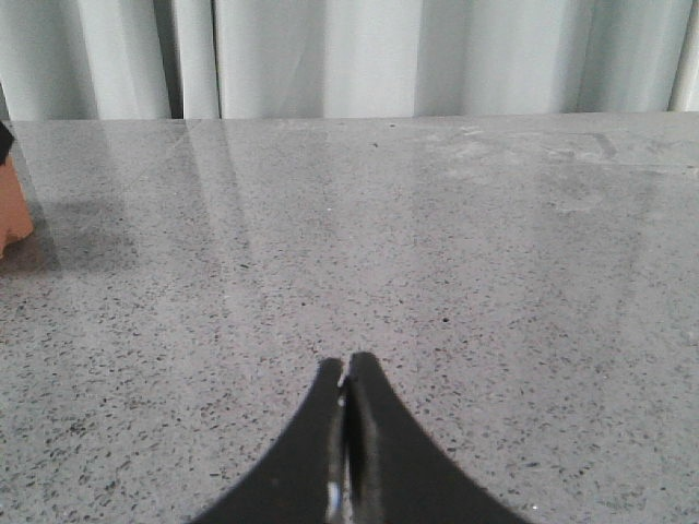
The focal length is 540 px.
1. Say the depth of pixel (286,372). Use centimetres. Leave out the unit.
23.9
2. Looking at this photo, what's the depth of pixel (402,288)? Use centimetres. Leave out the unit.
29.9
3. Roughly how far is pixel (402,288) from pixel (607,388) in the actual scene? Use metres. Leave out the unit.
0.112
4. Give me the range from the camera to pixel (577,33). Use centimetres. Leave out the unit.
61.0
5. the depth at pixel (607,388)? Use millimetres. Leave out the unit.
227
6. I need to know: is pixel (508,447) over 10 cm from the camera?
yep
